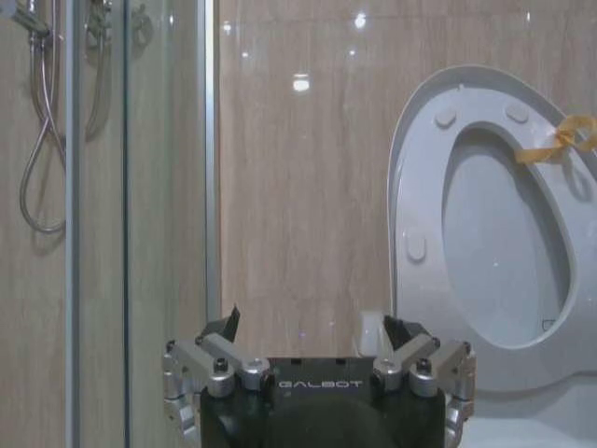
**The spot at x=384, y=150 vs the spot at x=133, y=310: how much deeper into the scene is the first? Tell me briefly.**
It's 12.8 in farther away.

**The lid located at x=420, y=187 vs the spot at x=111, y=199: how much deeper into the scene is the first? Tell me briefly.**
It's 3.2 in farther away.

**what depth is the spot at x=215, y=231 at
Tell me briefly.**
The camera is 32.5 in from the spot at x=215, y=231.

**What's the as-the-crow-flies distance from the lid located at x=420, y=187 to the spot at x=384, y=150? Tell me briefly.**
Best guess: 13.0 in.

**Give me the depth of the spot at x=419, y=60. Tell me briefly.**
Looks like 33.5 in.

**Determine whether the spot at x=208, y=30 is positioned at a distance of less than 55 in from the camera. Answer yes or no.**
yes

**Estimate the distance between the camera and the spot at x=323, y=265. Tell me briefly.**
It's roughly 32.6 in from the lens.

